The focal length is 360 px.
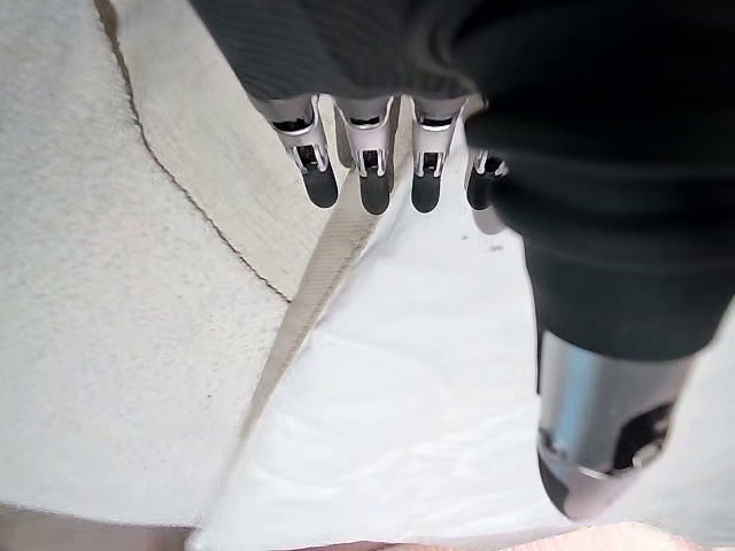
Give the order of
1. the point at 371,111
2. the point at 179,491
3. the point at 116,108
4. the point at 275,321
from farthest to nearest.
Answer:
the point at 179,491 > the point at 275,321 > the point at 116,108 > the point at 371,111

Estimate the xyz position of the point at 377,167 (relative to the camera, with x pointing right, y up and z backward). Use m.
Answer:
(0.001, 0.055, -0.153)

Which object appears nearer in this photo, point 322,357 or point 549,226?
point 549,226

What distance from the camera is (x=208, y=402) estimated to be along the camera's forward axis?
357 millimetres

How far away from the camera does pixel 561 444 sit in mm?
85

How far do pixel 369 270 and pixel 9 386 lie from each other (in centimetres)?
33.8

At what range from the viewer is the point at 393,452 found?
0.373 metres

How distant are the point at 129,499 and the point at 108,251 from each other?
1.216ft

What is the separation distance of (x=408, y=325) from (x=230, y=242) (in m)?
0.141

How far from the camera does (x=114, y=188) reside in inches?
9.12

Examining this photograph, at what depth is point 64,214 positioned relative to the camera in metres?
0.241

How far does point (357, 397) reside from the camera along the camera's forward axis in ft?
1.030

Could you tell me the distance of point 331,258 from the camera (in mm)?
254

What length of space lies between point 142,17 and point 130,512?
549 mm

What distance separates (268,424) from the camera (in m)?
0.351

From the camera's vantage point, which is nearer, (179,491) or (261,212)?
(261,212)

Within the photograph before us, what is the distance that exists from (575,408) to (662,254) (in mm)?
38

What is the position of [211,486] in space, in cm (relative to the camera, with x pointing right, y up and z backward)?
(-20.5, -23.9, -45.2)

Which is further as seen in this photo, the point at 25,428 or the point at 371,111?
the point at 25,428

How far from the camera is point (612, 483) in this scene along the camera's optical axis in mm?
85

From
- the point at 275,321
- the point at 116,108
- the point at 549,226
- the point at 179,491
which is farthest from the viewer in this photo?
the point at 179,491

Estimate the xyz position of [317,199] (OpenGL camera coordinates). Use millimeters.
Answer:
(-26, 44, -163)
